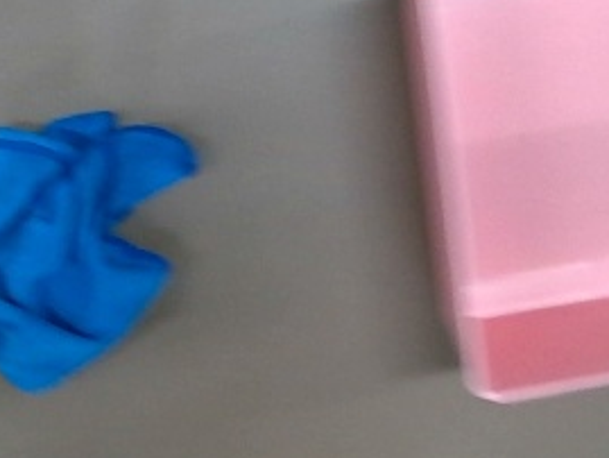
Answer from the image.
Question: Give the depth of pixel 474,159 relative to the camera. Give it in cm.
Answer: 55.3 cm

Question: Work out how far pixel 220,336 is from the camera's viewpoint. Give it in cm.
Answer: 57.8 cm

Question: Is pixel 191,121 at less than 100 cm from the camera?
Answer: yes

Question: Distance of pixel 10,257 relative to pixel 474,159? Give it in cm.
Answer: 29.3 cm

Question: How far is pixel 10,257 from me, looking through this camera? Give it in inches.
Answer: 20.8 in

